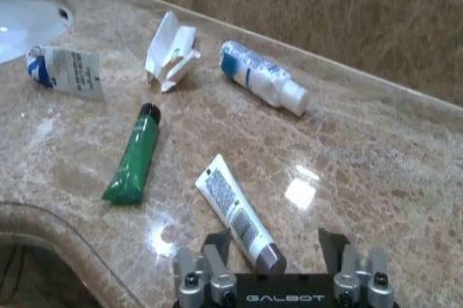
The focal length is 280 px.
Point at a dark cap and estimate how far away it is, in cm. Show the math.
Location: (271, 261)
Endpoints: (257, 258), (284, 258)
Size in pixels = 284 - 257 = 27 px
Real size ≈ 2.1 cm
Distance from the camera = focal length * real size / size in pixels = 280 * 2.1 / 27 = 21.8 cm
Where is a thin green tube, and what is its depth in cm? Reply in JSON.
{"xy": [126, 187], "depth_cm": 27.3}
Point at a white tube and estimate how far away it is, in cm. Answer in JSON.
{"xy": [217, 184], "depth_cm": 26.8}
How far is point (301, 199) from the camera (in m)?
0.274
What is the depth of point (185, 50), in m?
0.436
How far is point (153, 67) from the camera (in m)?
0.384
